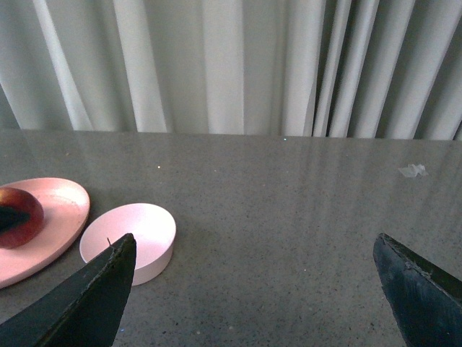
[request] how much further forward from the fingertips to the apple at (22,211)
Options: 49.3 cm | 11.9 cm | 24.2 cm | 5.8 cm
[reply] 24.2 cm
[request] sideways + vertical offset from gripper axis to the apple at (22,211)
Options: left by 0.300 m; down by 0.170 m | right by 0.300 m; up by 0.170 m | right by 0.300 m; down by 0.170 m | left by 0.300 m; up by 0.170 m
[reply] left by 0.300 m; down by 0.170 m
